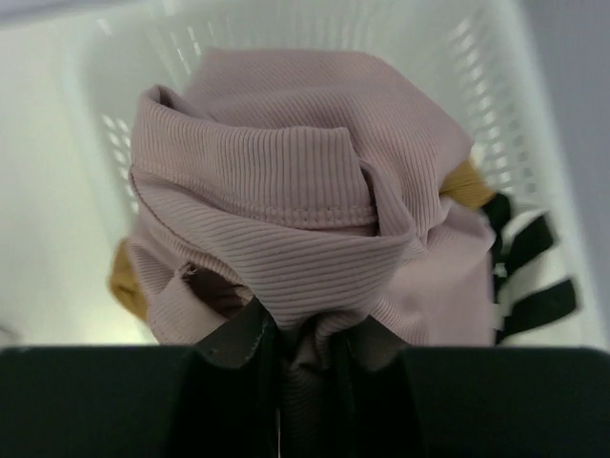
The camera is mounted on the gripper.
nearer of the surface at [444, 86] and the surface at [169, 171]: The surface at [169, 171]
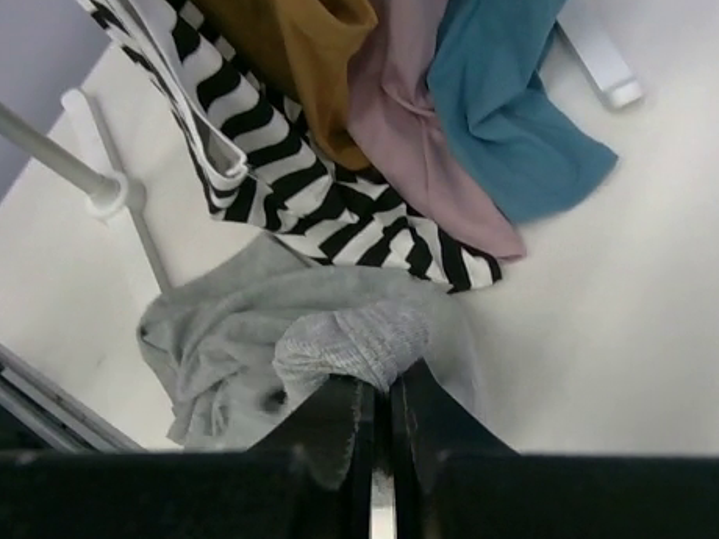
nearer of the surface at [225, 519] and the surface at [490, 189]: The surface at [225, 519]
